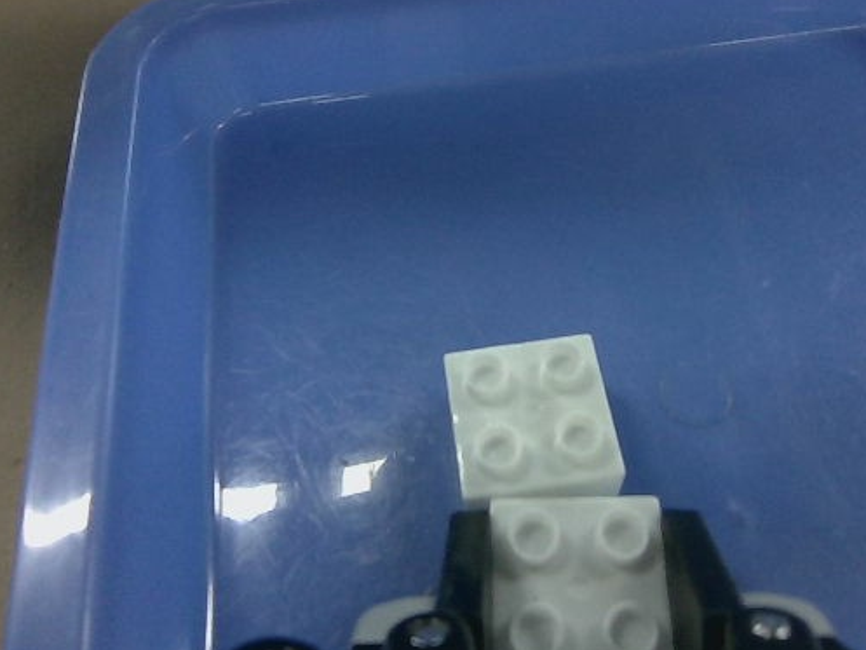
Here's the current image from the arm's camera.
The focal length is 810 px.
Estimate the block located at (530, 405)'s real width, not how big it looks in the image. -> 0.031 metres
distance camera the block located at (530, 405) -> 0.165 metres
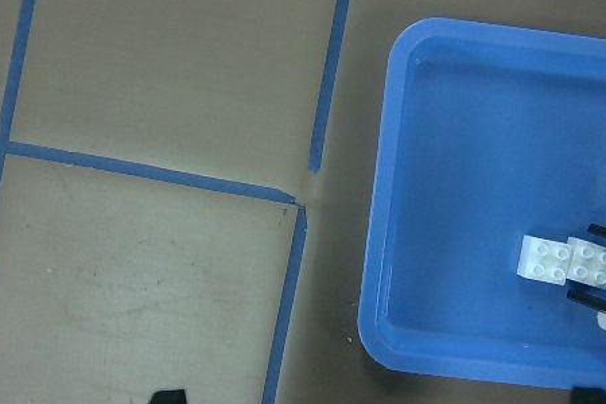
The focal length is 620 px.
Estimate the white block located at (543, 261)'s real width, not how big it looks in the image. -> 0.037 metres
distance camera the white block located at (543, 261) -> 0.480 metres
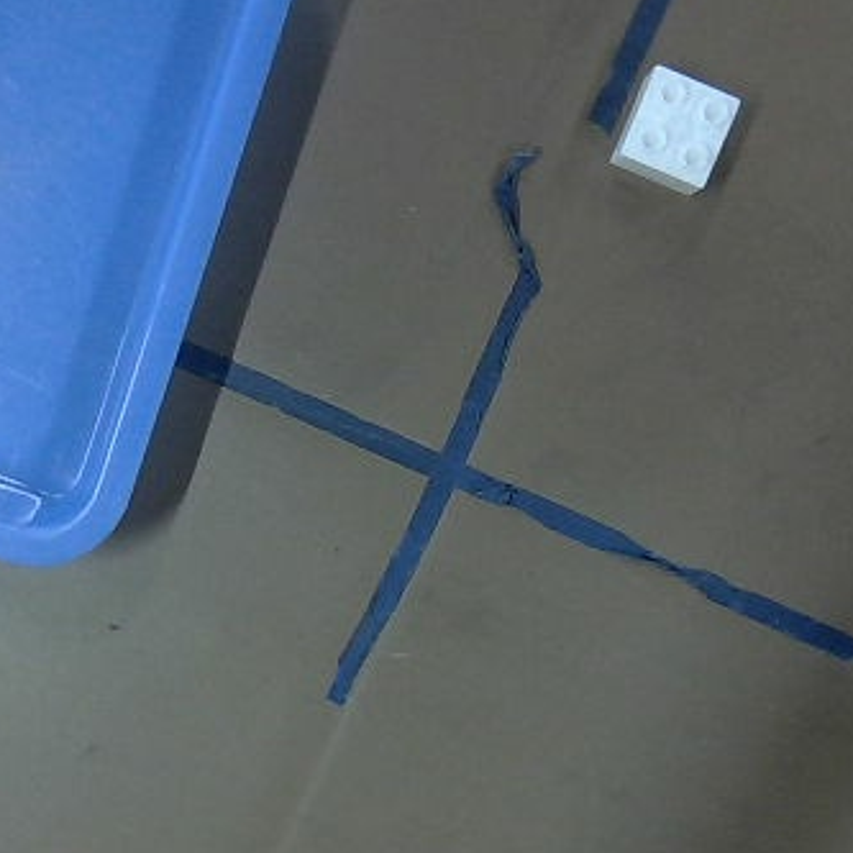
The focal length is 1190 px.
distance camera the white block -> 0.408 metres
